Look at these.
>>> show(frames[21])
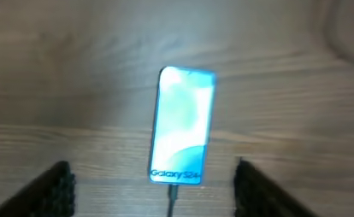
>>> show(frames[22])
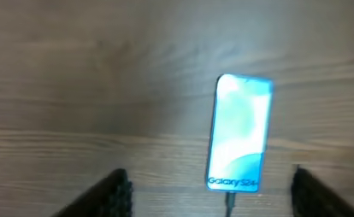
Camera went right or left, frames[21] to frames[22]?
left

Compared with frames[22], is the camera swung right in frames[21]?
yes

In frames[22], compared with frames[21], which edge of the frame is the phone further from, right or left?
left

